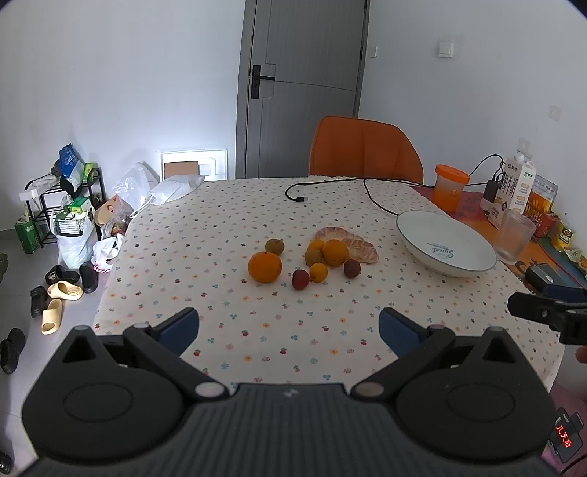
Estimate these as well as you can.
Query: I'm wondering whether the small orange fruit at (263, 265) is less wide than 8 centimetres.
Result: Yes
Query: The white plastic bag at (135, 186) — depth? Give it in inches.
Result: It's 58.0 inches away.
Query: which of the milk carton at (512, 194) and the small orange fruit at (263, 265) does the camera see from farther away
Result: The milk carton is further.
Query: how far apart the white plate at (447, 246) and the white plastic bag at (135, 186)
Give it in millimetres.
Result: It comes to 1657 millimetres.
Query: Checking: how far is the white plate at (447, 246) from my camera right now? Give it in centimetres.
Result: It's 46.5 centimetres away.
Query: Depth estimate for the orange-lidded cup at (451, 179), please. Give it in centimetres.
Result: Maybe 60.3 centimetres.
